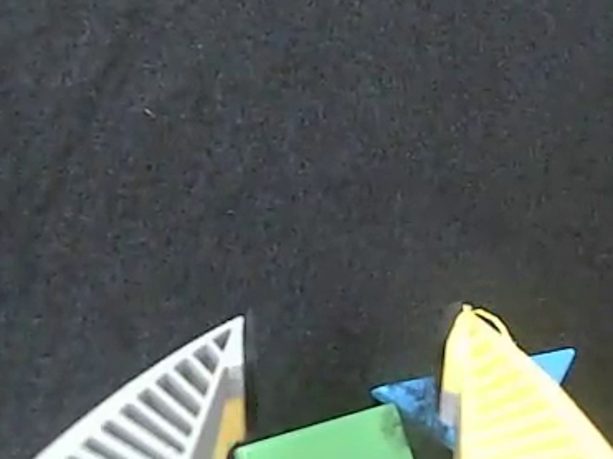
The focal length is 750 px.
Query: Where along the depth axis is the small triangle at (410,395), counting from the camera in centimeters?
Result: approximately 16.7cm
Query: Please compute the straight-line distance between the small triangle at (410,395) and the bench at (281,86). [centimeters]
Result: approximately 8.2cm
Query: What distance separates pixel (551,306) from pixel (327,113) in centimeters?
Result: approximately 7.2cm
